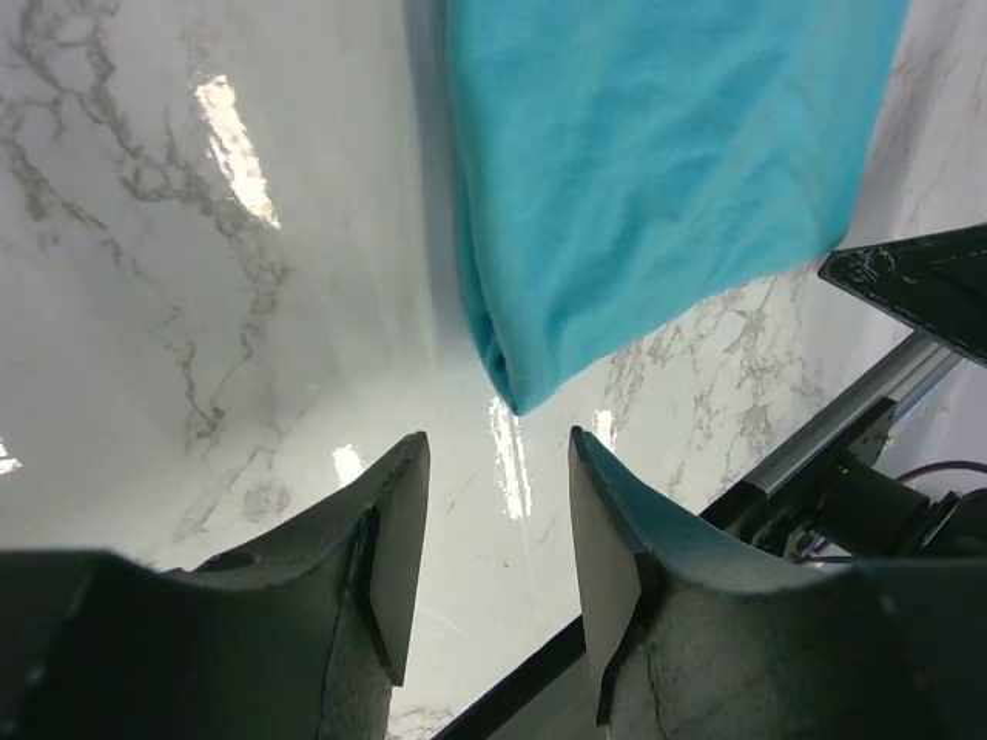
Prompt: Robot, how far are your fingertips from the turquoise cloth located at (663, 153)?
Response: 0.101 m

